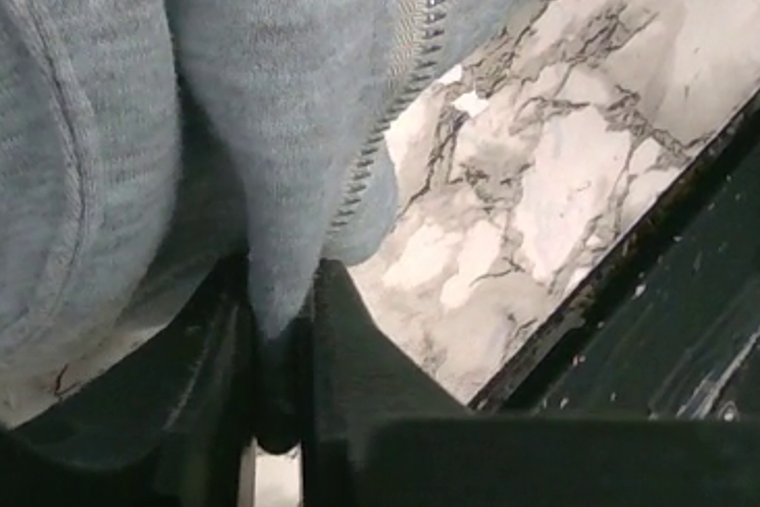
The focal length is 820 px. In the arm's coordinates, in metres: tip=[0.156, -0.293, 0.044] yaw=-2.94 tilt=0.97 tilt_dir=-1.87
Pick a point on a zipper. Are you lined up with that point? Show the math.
Zipper: pixel (422, 7)
Where the gripper would land if lowered vertically: (198, 252)
Error right in the picture: about 0.008 m
Error up in the picture: about 0.046 m
Picture right, in the arm's axes = (cos(yaw), sin(yaw)) = (cos(-2.94), sin(-2.94)) = (-0.980, -0.200)
Picture up, in the arm's axes = (-sin(yaw), cos(yaw)) = (0.200, -0.980)
Move = error right * picture right + error up * picture up = 0.008 * (-0.980, -0.200) + 0.046 * (0.200, -0.980) = (0.001, -0.047) m
New position = tip + move = (0.156, -0.293) + (0.001, -0.047) = (0.157, -0.340) m
Distance to move = sqrt(0.001^2 + (-0.047)^2) = 0.047 m
Lined up (within 0.02 m)? 0.047 >= 0.02, so no
